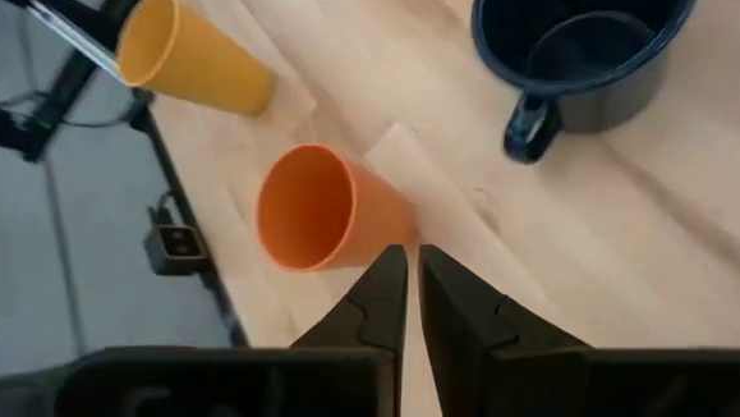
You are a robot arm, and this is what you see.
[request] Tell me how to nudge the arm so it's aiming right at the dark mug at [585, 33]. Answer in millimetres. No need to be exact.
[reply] The gripper is lined up with the dark mug at [585, 33] once it moves 132 mm right and 57 mm up.
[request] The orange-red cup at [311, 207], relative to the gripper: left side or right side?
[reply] The orange-red cup at [311, 207] lies to the gripper's left.
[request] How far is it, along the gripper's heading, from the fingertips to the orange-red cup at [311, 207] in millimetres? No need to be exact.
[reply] For the fingertips to be even with the orange-red cup at [311, 207], the arm must advance 179 mm.
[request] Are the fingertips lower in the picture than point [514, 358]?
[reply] No.
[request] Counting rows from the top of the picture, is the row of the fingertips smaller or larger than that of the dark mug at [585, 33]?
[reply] The row number is larger for the fingertips.
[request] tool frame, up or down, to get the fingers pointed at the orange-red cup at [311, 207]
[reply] In the gripper frame, the vertical direction toward the orange-red cup at [311, 207] is down.
